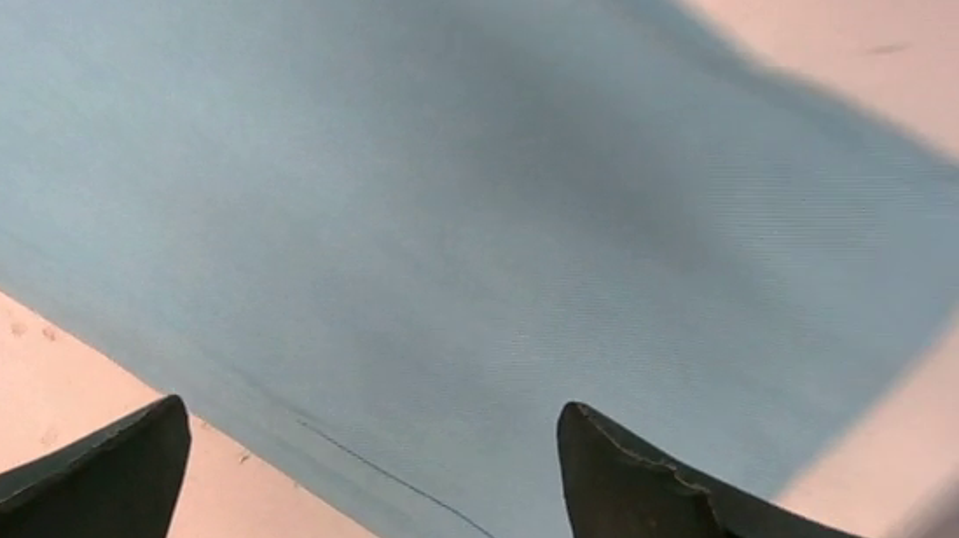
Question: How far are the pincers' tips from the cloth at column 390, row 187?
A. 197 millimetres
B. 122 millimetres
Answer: B

